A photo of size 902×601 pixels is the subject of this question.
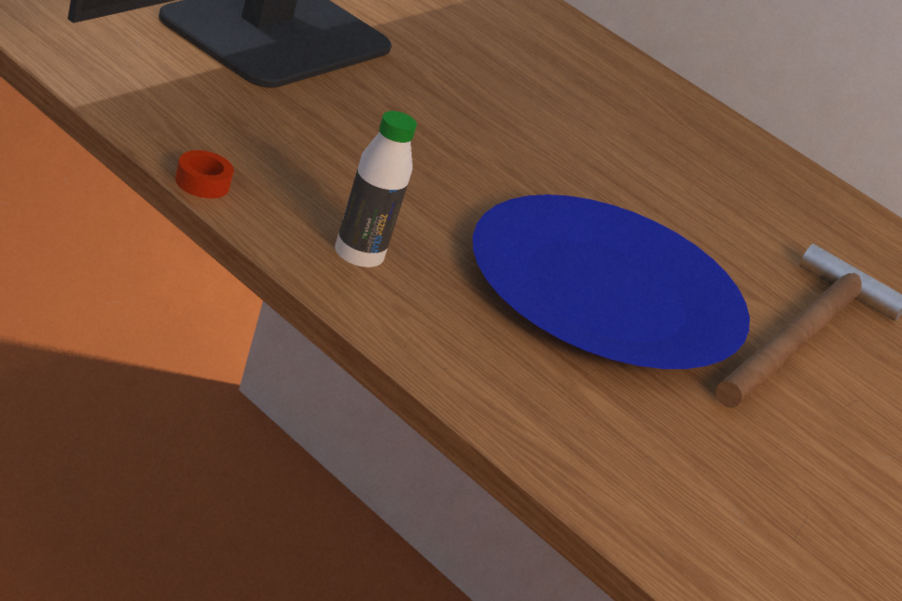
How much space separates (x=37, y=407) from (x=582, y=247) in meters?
1.253

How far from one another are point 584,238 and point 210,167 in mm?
365

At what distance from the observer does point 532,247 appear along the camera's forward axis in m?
1.553

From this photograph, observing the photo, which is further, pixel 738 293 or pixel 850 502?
pixel 738 293

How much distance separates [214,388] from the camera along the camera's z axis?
8.891ft

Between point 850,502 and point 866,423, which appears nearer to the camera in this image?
point 850,502

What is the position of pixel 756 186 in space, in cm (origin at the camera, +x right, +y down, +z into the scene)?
(33.4, -12.5, 180.5)

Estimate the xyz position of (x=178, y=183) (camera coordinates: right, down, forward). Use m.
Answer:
(-0.244, -0.105, 1.476)

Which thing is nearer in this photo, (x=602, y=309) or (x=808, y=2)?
(x=602, y=309)

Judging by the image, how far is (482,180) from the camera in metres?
1.642

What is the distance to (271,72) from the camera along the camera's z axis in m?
1.679

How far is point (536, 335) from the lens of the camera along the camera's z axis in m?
1.444

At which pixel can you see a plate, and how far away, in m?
(611, 282), 1.545 m

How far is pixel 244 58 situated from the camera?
168.8 centimetres

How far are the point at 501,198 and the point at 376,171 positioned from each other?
0.815 feet

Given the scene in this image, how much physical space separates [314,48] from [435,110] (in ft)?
0.479

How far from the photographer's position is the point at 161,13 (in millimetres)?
1720

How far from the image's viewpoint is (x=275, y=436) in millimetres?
2655

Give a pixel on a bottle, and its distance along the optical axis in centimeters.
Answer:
[378, 192], 141.2 centimeters
